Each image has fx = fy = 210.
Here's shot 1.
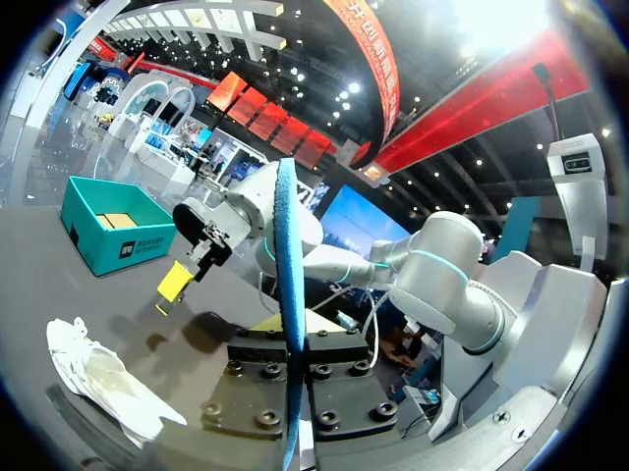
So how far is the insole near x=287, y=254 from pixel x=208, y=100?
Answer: around 831 centimetres
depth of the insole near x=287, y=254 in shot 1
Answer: around 7 centimetres
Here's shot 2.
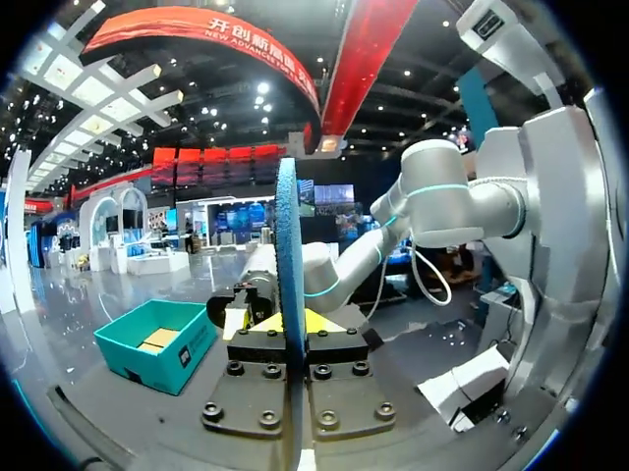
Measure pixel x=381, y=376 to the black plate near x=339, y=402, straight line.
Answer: around 54 centimetres
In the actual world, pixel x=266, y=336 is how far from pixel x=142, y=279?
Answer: around 522 centimetres
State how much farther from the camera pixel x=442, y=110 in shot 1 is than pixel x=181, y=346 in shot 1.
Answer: around 267 centimetres
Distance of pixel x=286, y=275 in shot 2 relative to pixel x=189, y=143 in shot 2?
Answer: around 815 centimetres
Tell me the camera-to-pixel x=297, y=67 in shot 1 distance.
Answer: around 464 centimetres
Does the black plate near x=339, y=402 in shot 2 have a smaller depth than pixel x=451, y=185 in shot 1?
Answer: yes
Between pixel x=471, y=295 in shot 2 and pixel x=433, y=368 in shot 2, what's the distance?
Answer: around 181 centimetres
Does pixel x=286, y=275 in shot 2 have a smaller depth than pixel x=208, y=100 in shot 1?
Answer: yes
